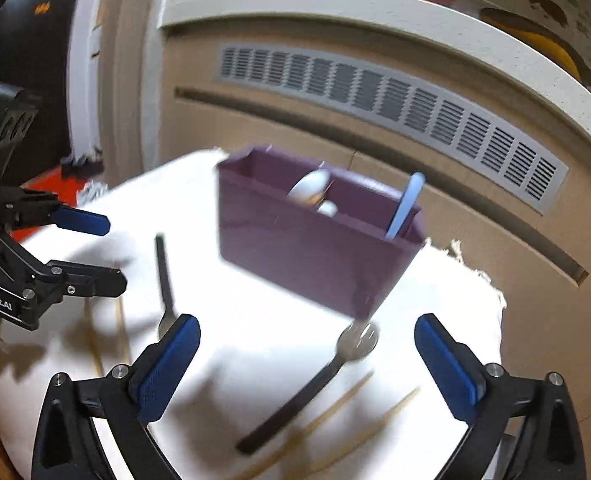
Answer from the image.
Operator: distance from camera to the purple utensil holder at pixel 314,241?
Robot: 20.7 cm
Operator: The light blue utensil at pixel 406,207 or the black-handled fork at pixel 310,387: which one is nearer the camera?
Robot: the black-handled fork
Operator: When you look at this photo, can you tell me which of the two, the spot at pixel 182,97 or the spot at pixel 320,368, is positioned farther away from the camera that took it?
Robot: the spot at pixel 182,97
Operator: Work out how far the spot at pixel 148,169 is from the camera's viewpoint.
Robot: 59.7 cm
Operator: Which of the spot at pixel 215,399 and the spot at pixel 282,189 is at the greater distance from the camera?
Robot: the spot at pixel 282,189
